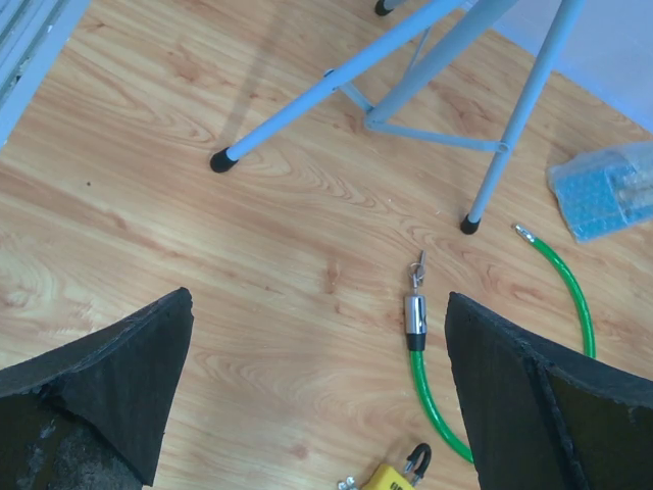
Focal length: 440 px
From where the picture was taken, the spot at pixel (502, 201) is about 0.564m away.
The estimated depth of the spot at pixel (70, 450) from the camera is 0.076m.
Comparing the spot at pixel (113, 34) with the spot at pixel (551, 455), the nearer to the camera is the spot at pixel (551, 455).
